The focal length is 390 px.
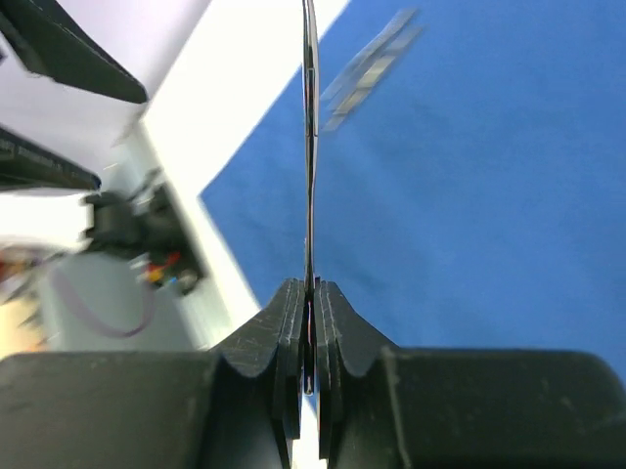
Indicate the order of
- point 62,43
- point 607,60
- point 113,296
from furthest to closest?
point 113,296
point 607,60
point 62,43

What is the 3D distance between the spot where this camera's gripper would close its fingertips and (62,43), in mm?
179

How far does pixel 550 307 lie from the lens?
0.30 meters

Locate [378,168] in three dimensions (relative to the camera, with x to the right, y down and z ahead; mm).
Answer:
(71, -69, 409)

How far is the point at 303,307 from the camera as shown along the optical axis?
11.9 centimetres

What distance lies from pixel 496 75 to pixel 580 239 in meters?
0.16

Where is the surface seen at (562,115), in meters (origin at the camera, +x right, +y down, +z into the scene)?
(0.207, -0.097, 0.313)

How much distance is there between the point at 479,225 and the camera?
1.123 ft

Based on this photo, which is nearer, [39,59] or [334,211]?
[39,59]

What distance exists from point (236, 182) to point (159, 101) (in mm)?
292

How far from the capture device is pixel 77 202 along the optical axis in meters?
0.50

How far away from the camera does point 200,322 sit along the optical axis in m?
0.57

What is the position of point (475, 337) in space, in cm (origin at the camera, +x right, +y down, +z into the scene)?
(14.4, 9.1, 33.4)

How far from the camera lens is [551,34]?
324 millimetres

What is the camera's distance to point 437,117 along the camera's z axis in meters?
0.38

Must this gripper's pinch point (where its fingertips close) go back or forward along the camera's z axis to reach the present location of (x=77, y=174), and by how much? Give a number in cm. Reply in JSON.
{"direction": "forward", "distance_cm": 4.3}

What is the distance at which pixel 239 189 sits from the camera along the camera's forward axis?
1.764 ft

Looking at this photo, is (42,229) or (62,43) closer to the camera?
(62,43)

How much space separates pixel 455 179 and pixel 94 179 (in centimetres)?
29.6

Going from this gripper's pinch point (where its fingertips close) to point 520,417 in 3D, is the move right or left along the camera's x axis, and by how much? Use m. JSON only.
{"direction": "right", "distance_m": 0.019}

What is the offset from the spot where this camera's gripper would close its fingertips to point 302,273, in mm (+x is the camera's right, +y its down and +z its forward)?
(-7, 28, 308)

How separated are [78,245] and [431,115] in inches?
17.85

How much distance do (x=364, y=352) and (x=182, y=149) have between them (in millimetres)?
627

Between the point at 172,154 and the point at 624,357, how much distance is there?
640 mm

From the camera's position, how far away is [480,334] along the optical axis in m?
0.33

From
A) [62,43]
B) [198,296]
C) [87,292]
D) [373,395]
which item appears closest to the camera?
[373,395]
